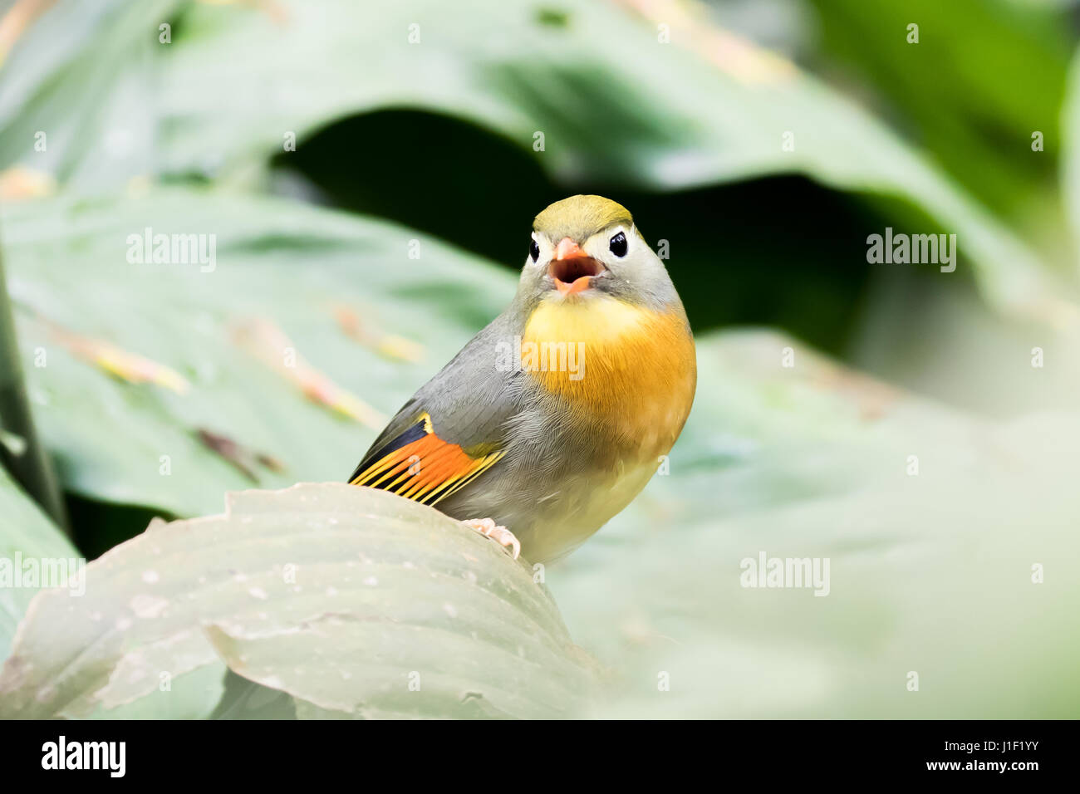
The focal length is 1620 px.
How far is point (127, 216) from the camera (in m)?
0.48
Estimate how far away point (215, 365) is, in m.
0.43
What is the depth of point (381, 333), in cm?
47.0
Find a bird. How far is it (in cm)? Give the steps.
Location: (553, 394)
Endpoints: (463, 523), (650, 247)
Size in the image = √((650 − 463)² + (523 − 247)²) = 333 px
True size ≈ 7.3 cm
Distance = focal length × true size ÷ size in the image = 1620 × 7.3 ÷ 333 = 35.5 cm
